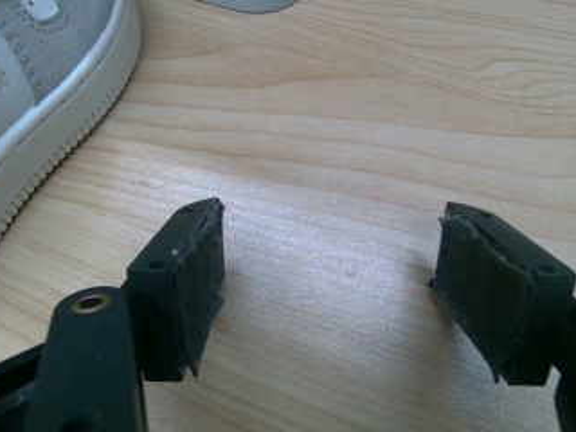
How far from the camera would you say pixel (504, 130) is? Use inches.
Around 5.2 in.

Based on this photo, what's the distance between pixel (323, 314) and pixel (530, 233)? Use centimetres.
I'd say 6.6 cm.

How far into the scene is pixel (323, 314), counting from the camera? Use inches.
That's 4.0 in.

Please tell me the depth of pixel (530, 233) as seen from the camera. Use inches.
Roughly 4.4 in.

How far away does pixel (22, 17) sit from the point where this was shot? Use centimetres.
10.6 cm or so.

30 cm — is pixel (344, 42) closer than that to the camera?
yes

